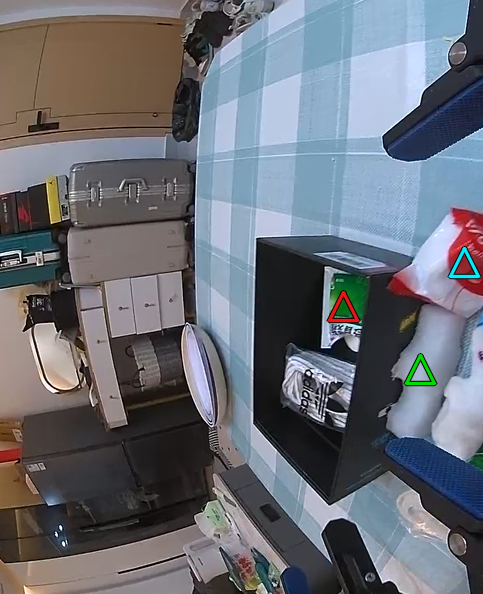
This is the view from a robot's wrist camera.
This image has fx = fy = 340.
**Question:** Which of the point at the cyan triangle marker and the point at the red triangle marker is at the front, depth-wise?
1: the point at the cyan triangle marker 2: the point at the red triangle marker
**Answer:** 1

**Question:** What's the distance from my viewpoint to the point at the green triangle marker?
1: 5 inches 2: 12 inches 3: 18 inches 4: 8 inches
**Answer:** 4

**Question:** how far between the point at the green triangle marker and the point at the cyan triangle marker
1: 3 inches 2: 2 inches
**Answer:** 1

